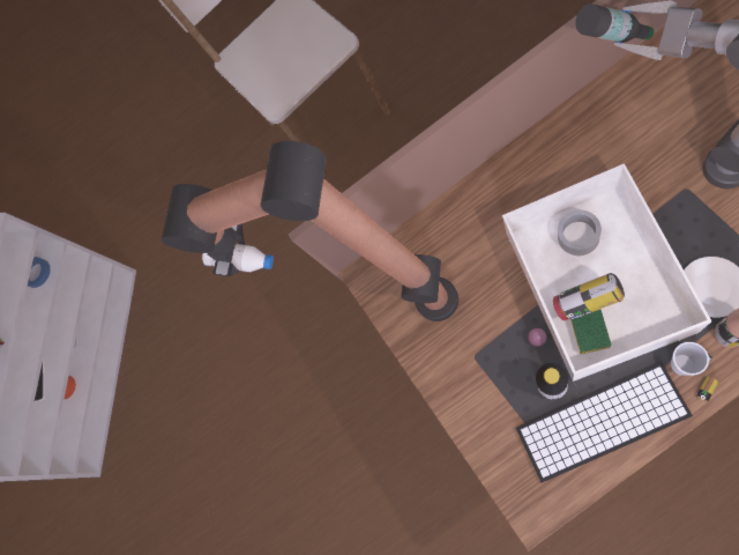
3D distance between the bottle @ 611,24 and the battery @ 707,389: 0.79 m
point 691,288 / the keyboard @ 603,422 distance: 0.35 m
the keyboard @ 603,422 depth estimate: 1.28 m
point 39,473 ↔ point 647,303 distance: 2.13 m
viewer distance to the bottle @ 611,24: 1.19 m
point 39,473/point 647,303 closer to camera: point 647,303
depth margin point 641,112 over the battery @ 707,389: 0.24 m
